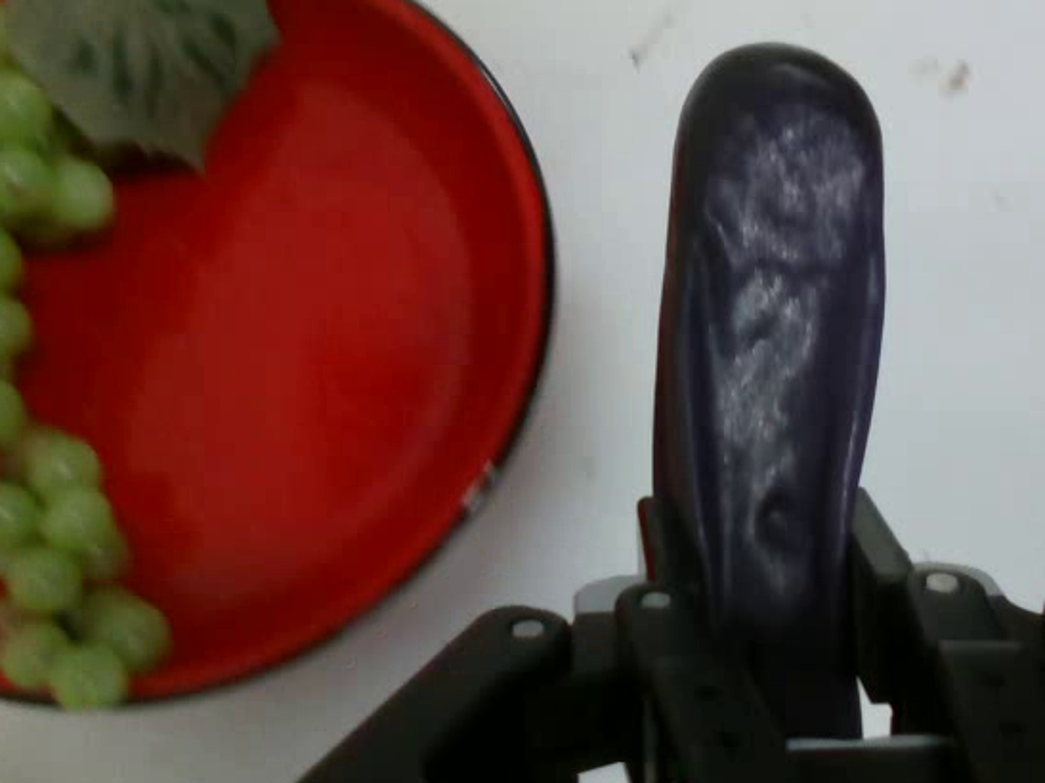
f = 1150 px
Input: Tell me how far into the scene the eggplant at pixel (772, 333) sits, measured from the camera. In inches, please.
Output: ~7 in
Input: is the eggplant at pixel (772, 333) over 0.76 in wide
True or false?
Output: True
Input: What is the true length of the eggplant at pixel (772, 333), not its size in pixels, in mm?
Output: ~89 mm
